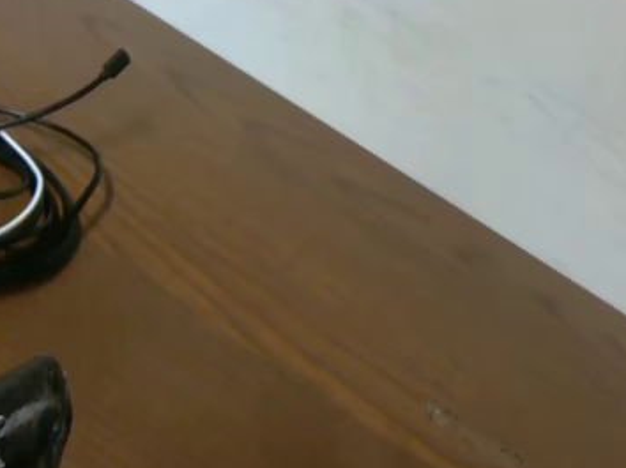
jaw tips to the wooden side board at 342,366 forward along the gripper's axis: 20.6 centimeters
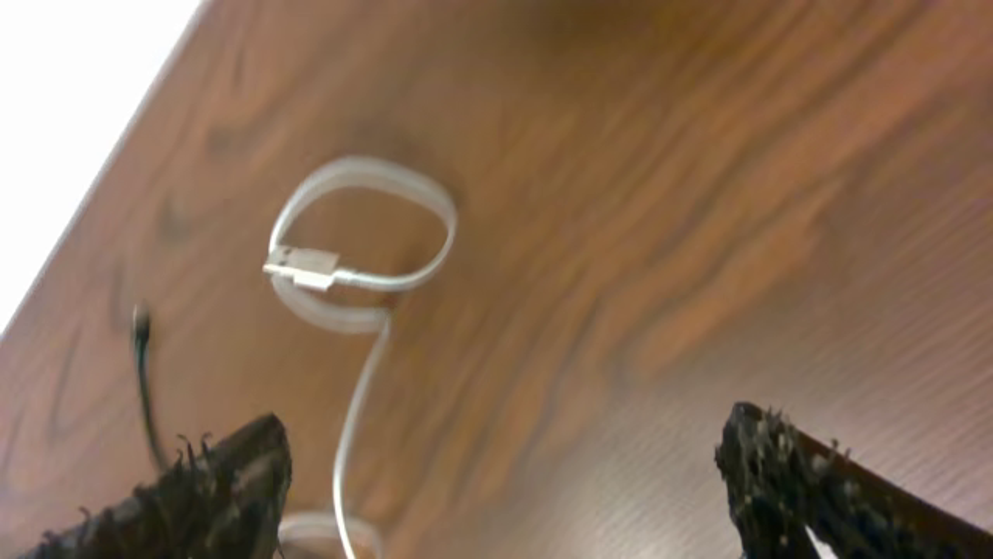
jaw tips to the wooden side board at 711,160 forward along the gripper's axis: 14.7 centimeters
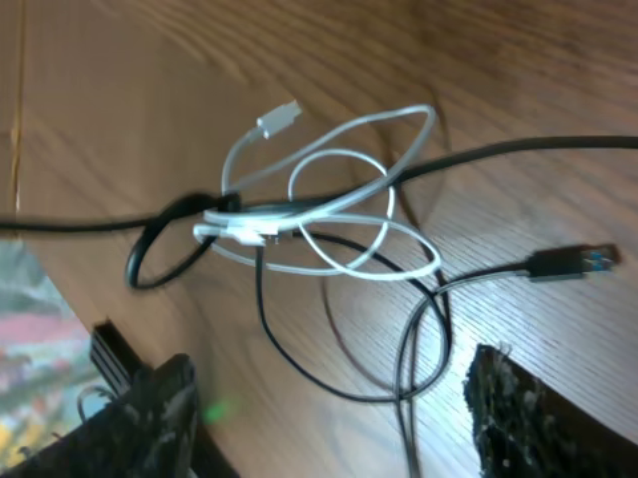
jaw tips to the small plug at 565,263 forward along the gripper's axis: 13.2 centimeters
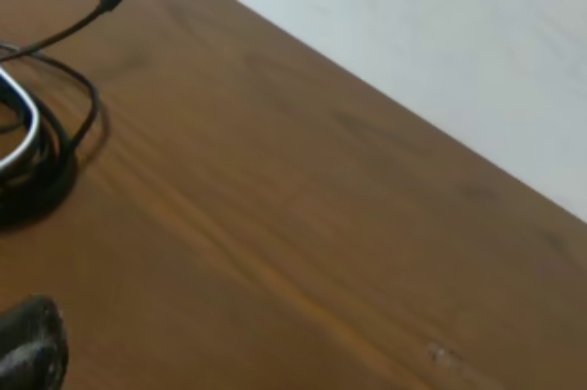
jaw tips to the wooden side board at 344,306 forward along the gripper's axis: 20.6 centimeters
